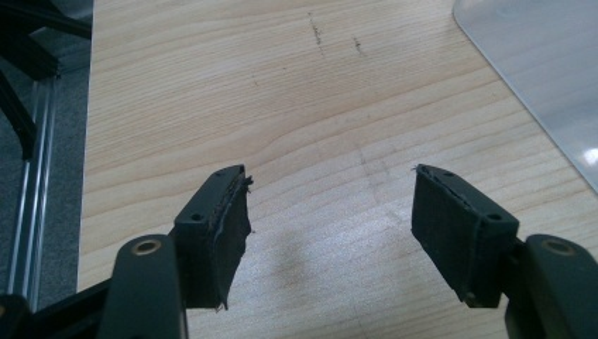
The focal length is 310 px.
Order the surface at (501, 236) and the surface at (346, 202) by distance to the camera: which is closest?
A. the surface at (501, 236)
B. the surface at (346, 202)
A.
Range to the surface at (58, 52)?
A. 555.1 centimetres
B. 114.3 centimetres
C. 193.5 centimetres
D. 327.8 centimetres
B.
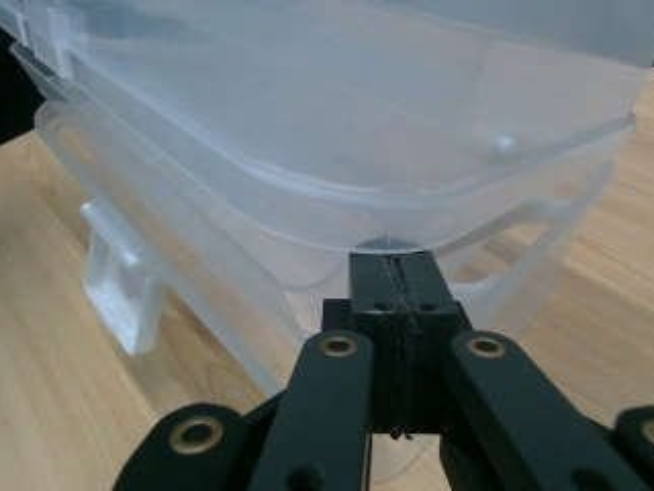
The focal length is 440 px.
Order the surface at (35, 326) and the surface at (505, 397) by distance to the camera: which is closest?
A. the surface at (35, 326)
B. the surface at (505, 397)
B.
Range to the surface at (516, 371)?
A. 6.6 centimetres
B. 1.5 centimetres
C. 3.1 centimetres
A.
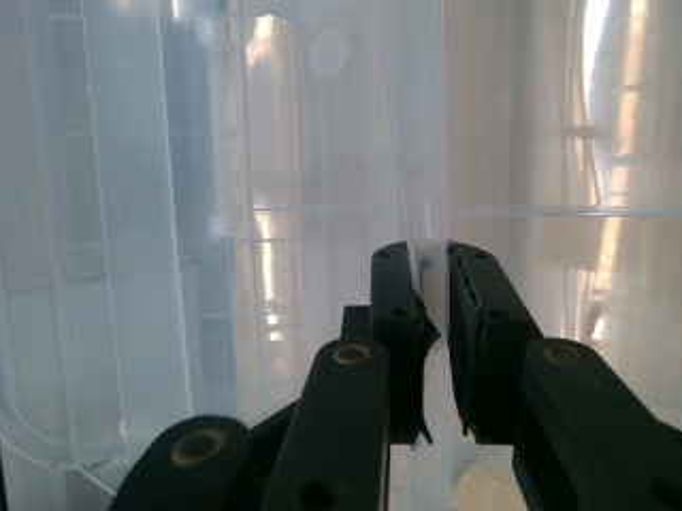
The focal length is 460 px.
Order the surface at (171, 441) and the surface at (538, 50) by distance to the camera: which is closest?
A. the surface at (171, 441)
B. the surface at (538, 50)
A.
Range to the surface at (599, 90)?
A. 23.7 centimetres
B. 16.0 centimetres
A.
